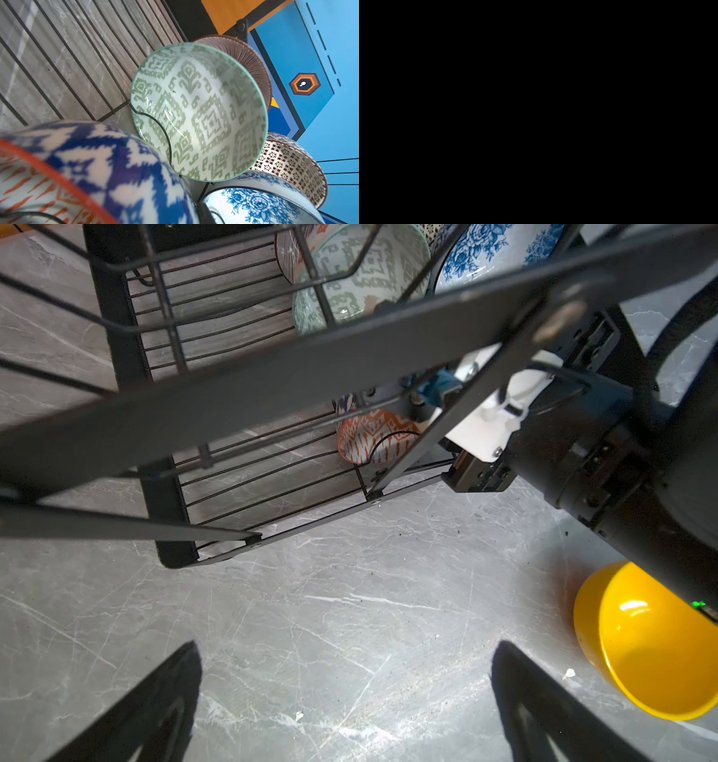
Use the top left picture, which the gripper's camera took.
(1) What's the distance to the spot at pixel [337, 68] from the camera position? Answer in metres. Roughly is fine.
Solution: About 0.29m.
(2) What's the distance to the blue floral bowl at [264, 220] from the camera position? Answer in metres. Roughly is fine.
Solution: About 0.20m.
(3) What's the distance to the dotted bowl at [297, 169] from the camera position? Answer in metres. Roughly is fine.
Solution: About 0.19m.
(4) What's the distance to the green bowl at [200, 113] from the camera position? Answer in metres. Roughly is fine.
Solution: About 0.19m.
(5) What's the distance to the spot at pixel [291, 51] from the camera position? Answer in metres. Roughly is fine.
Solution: About 0.31m.
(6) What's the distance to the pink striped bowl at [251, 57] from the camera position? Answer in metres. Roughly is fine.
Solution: About 0.15m.
